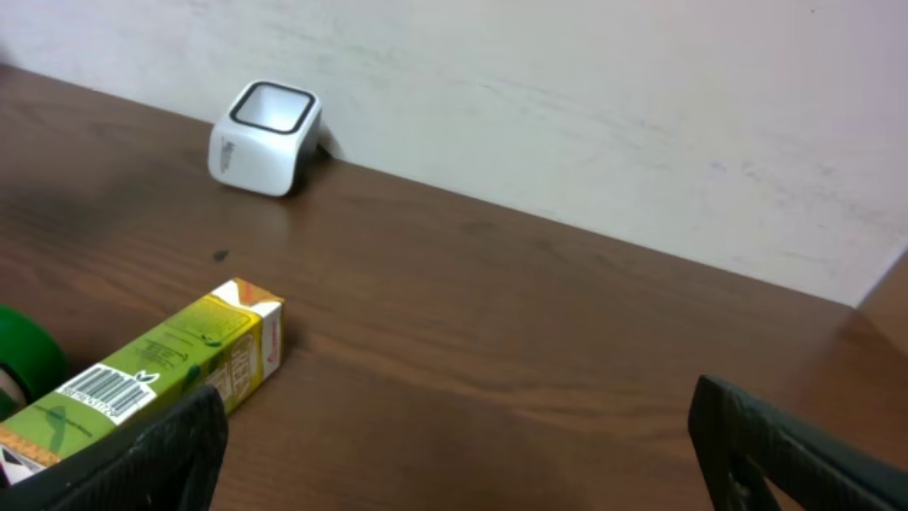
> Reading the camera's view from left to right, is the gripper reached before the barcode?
No.
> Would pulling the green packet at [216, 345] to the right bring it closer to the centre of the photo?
Yes.
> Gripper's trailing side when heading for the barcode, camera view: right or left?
Right.
